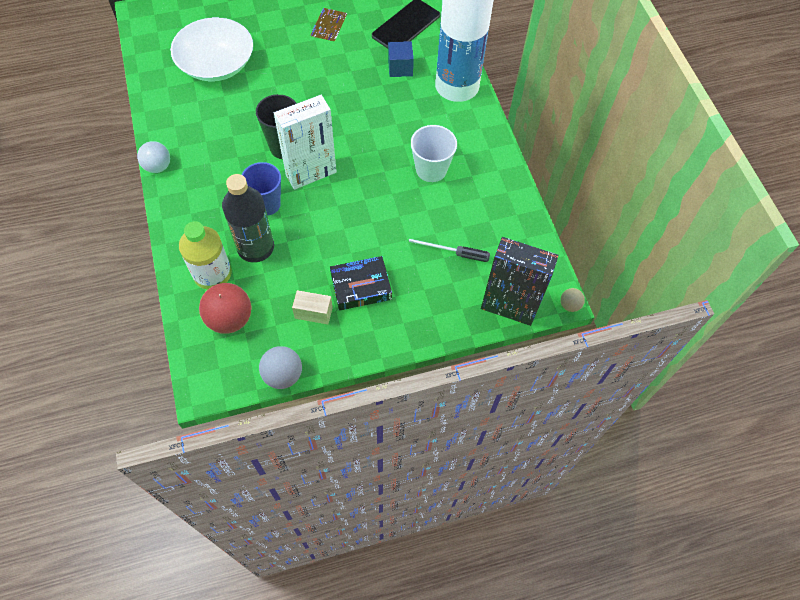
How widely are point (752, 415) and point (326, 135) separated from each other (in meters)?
1.357

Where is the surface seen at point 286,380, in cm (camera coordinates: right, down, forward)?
(-17.4, 12.4, 112.9)

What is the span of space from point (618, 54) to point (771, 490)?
44.26 inches

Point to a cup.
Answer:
(264,183)

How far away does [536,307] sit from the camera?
117.2 centimetres

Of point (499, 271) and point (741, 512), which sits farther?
point (741, 512)

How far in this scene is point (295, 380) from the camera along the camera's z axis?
1.143m

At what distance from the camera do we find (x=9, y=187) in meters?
2.186

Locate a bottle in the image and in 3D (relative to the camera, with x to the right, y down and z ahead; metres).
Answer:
[247,220], at (-0.241, -0.126, 1.162)

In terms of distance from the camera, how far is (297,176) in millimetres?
1319

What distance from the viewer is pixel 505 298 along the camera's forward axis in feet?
3.881

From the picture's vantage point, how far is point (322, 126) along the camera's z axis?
4.066 feet

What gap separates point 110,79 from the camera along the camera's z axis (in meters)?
2.384

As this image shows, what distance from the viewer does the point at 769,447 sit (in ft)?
6.143

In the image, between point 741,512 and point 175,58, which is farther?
point 741,512

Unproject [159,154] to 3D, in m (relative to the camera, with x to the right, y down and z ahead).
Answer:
(-0.431, -0.261, 1.317)

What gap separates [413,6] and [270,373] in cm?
88.2

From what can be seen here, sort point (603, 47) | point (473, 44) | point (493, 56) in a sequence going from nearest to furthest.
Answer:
1. point (473, 44)
2. point (603, 47)
3. point (493, 56)

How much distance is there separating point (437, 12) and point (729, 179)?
68.8 cm
